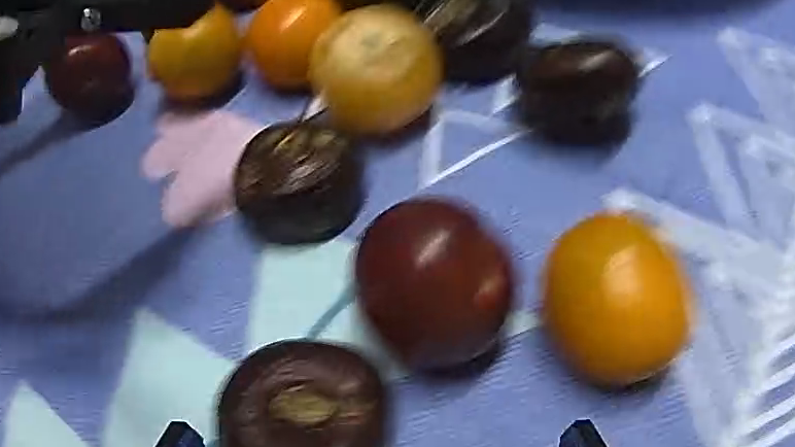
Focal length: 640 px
To set a block down between the orange-yellow fruit at 615,297 and the red fruit at 435,279 in the image, which side of the orange-yellow fruit at 615,297 should it go on, right or left?
left
Shifting my gaze from the red fruit at 435,279 to the orange-yellow fruit at 615,297 in this shot, do my eyes move left or right?
right
